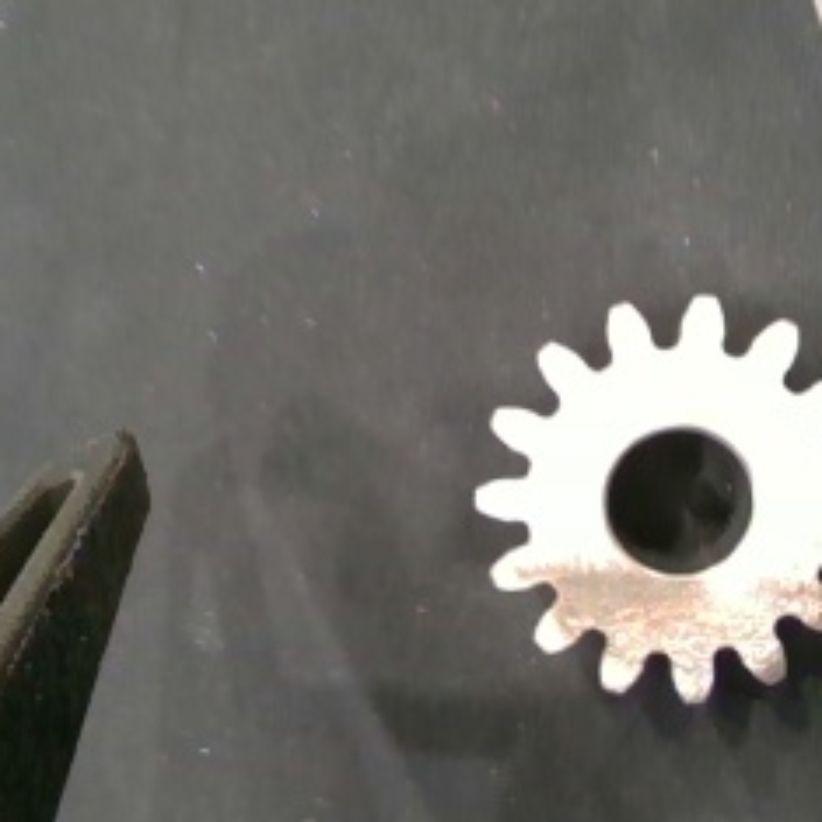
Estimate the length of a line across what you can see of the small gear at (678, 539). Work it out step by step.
Real size ≈ 4.3 cm
Edge pixels: (673, 679), (689, 305)
Size in the image = √((689 − 673)² + (679 − 305)²) = 374 px
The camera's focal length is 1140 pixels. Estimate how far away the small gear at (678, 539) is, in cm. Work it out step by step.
Depth = focal length × real size / size in the image = 1140 × 4.3 / 374 = 13.1 cm
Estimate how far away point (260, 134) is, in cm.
14.4
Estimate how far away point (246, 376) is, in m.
0.147
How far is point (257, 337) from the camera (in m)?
0.146
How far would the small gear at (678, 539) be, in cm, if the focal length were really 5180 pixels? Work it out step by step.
Depth = focal length × real size / size in the image = 5180 × 4.3 / 374 = 59.6 cm
